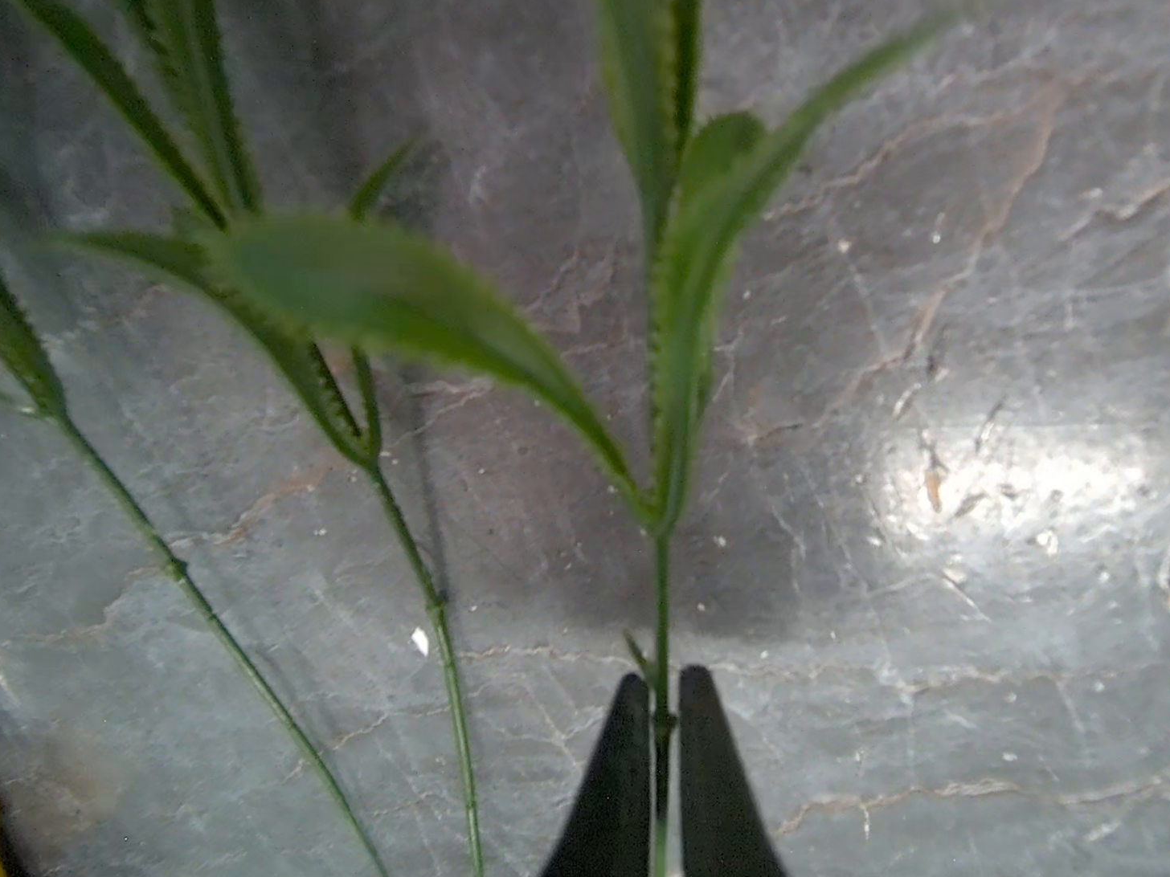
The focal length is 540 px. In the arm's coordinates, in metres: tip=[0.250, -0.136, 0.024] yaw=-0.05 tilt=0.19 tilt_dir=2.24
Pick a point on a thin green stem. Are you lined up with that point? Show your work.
Thin green stem: at (662, 601)
Going straight down, the gripper lands at: (669, 645)
Offset right in the image ≈ -0.002 m
Offset up in the image ≈ 0.010 m
Image right, in the arm's axes = (cos(yaw), sin(yaw)) = (cos(-0.05), sin(-0.05)) = (0.999, -0.050)
Image up, in the arm's axes = (-sin(yaw), cos(yaw)) = (0.050, 0.999)
Move = offset right * image right + offset up * image up = -0.002 * (0.999, -0.050) + 0.010 * (0.050, 0.999) = (-0.001, 0.010) m
Goal = tip + move = (0.250, -0.136) + (-0.001, 0.010) = (0.249, -0.126) m
Distance to move = sqrt((-0.001)^2 + 0.010^2) = 0.010 m
Lined up (within 0.02 m)? 0.010 < 0.02, so yes
